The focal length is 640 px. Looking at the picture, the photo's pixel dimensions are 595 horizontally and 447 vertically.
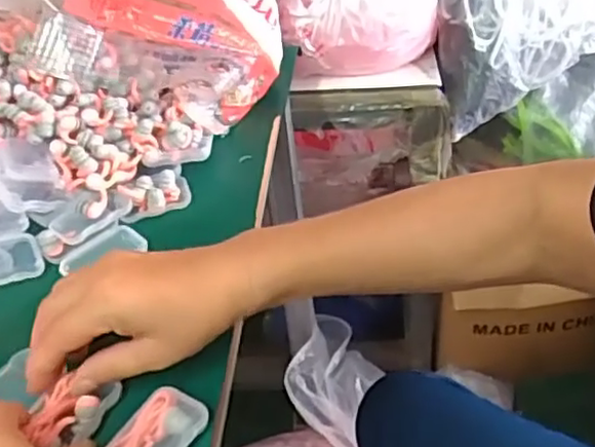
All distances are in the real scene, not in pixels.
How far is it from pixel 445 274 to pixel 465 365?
0.813 m

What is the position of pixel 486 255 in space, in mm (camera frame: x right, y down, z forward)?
(116, 19, 388)

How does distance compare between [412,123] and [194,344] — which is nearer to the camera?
[194,344]

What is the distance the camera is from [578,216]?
1.208 feet

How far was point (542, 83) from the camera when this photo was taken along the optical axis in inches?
32.37

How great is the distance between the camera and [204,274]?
0.377 meters

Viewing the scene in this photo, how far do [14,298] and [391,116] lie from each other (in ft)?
1.578

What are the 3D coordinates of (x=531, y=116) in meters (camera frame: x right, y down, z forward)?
(0.323, -0.146, 0.843)

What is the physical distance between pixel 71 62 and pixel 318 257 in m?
0.307

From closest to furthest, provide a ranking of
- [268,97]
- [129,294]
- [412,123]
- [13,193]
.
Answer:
[129,294] < [13,193] < [268,97] < [412,123]

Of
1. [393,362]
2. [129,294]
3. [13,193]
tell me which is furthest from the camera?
[393,362]

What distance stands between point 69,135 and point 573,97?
2.139 feet

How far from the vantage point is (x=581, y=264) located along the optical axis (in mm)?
378

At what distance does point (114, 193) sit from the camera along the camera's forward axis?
52.0cm

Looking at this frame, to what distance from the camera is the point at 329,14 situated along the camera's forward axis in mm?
732

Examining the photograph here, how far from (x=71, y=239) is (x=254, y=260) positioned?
0.571 ft

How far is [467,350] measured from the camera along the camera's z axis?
44.78 inches

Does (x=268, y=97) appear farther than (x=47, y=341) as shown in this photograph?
Yes

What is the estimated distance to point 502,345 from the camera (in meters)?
1.122

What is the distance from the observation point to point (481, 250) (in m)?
0.387

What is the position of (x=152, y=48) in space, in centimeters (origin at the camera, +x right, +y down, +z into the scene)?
(-12.5, -15.3, 56.1)

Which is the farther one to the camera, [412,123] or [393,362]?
[393,362]

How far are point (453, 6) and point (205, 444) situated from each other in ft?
2.055
